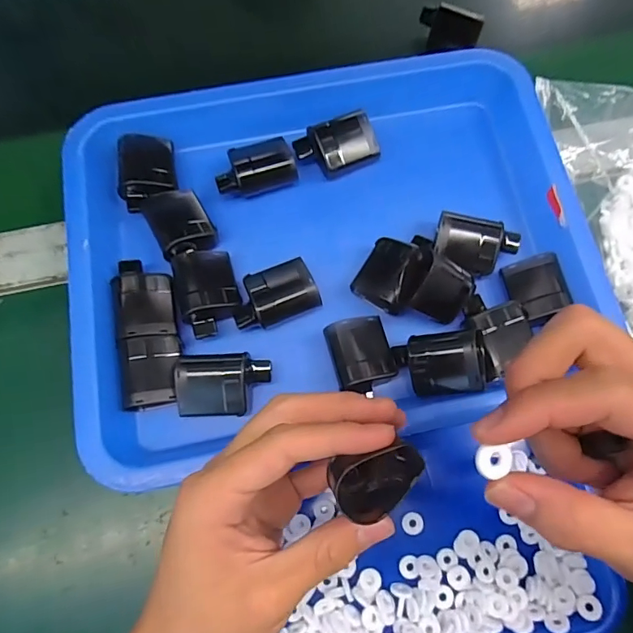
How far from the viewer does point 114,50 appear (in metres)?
0.89

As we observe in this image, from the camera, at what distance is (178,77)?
3.106ft

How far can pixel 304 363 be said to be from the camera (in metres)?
0.31

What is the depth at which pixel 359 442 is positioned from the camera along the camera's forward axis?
0.603 feet

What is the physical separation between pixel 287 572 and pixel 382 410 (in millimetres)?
75

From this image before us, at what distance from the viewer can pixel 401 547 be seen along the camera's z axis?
28.9 centimetres

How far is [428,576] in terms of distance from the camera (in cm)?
28.1

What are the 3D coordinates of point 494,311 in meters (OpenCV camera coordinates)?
(0.111, -0.003, 0.283)

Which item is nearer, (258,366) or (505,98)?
(258,366)

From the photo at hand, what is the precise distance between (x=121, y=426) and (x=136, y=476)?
3.5cm

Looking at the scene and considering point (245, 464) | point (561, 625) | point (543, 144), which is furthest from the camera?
point (543, 144)

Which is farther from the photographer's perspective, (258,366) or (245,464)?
(258,366)

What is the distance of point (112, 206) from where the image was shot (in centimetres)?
34.1

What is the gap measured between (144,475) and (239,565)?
4.28 inches

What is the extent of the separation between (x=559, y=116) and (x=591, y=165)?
47 mm

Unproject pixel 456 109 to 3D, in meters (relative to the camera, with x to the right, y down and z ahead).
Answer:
(0.107, -0.156, 0.358)

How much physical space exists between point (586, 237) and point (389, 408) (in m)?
0.19

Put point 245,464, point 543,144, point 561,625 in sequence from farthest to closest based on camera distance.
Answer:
point 543,144, point 561,625, point 245,464

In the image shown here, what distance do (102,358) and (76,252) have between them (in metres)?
0.07

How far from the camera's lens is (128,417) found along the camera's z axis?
29.2 cm

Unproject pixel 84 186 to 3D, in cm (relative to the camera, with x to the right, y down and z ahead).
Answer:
(-15.2, -8.5, 32.7)

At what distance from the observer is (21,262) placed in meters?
0.37
